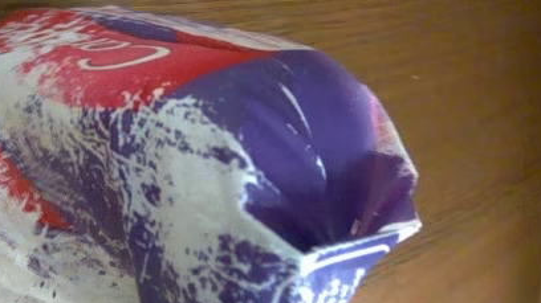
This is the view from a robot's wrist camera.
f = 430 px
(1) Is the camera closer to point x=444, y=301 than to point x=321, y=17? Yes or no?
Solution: No.
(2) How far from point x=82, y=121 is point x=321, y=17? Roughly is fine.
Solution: 20 centimetres.
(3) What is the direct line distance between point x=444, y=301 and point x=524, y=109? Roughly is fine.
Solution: 20 centimetres.
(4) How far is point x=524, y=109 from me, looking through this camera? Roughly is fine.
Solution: 45 centimetres.
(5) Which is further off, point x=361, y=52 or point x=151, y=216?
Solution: Point x=361, y=52.
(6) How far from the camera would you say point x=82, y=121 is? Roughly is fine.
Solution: 8 centimetres.
